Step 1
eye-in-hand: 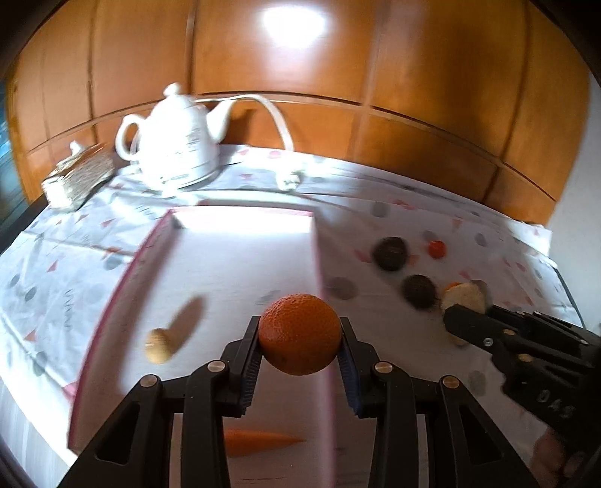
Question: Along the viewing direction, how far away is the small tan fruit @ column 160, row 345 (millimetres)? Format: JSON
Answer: {"value_mm": 143}

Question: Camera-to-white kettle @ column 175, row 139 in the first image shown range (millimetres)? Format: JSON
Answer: {"value_mm": 290}

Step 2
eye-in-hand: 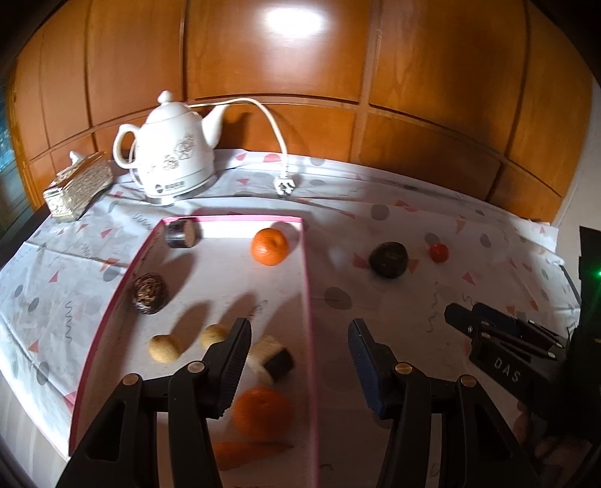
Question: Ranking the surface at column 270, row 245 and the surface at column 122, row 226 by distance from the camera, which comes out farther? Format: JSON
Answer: {"value": "surface at column 122, row 226"}

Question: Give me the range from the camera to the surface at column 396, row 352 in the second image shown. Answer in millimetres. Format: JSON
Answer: {"value_mm": 186}

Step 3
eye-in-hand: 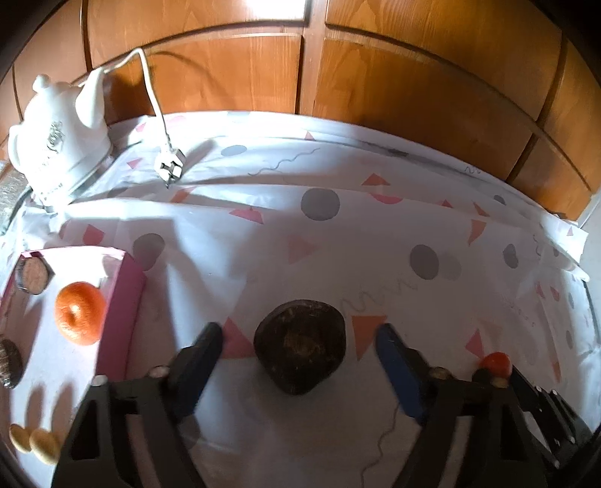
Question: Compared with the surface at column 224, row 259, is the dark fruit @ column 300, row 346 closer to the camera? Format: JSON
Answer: {"value": true}

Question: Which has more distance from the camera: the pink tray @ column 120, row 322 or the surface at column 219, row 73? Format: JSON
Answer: {"value": "surface at column 219, row 73"}

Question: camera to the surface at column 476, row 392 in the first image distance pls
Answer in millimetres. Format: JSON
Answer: {"value_mm": 151}

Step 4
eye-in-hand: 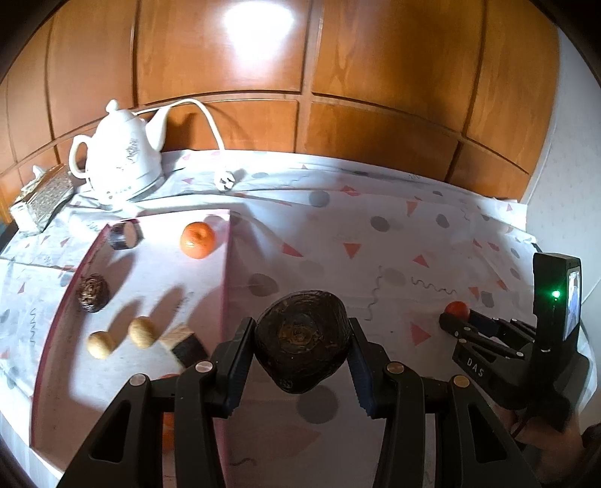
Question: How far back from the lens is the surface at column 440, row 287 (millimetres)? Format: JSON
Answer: {"value_mm": 253}

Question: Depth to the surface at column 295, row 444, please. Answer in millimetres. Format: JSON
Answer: {"value_mm": 123}

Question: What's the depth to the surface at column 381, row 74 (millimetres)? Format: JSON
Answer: {"value_mm": 321}

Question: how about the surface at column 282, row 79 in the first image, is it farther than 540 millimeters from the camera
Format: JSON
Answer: {"value": false}

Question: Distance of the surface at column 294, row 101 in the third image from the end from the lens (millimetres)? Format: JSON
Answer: {"value_mm": 377}

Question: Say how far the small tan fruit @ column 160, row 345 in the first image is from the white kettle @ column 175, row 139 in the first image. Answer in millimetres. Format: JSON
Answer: {"value_mm": 310}

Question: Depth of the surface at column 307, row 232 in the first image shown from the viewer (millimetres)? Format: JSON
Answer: {"value_mm": 285}

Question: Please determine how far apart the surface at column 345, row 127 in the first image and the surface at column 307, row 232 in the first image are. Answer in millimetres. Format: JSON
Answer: {"value_mm": 288}

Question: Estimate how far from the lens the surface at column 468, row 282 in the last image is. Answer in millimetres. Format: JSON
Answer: {"value_mm": 265}

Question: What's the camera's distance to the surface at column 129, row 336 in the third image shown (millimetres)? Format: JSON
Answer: {"value_mm": 105}

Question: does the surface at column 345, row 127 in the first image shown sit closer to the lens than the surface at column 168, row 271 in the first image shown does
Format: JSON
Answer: {"value": false}

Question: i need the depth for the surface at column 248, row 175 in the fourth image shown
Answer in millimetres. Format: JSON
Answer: {"value_mm": 405}

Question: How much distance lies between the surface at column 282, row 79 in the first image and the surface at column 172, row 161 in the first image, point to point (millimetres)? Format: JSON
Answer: {"value_mm": 267}

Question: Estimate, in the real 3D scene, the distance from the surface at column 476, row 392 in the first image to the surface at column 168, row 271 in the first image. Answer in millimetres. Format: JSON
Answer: {"value_mm": 349}

